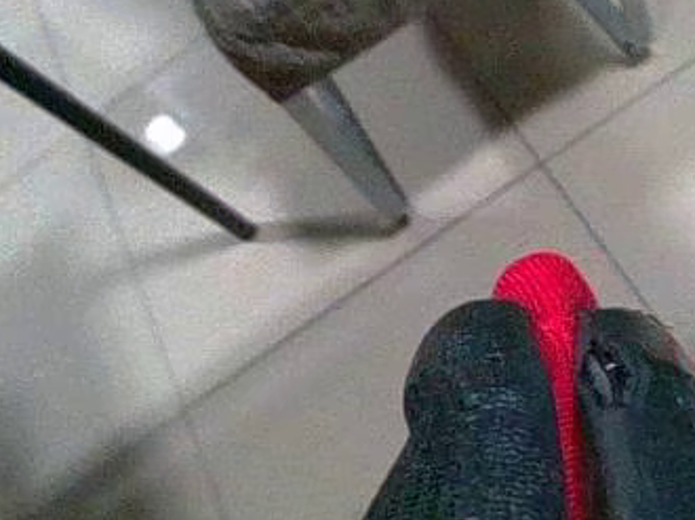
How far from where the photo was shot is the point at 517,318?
3.20 inches

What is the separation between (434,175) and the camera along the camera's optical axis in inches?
41.75

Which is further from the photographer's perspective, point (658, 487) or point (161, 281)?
point (161, 281)

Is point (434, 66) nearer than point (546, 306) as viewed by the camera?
No

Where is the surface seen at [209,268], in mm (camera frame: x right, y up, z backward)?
(-176, -13, -1152)

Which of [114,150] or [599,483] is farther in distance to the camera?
[114,150]

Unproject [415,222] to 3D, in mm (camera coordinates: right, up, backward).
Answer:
(84, 44, -1047)

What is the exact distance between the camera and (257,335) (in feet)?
3.554

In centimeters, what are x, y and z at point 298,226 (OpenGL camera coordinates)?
(-6.1, 4.1, -111.9)

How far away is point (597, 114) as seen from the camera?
0.997 metres

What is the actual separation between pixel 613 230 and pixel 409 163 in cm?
28.1

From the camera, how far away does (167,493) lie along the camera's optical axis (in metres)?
1.055

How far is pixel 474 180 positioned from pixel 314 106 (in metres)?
0.264

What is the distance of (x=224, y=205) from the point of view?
1085 mm

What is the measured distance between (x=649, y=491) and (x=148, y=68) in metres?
1.351

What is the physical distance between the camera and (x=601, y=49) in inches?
40.47

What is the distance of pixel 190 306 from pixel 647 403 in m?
1.101

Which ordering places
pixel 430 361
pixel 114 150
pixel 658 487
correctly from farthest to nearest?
pixel 114 150 > pixel 430 361 > pixel 658 487

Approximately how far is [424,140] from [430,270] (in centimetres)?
18.0

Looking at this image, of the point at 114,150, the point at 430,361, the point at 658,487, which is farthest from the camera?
the point at 114,150

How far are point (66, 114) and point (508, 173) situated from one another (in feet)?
1.591

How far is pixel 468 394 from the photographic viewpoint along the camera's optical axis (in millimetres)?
70

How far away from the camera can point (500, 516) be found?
5.9 cm
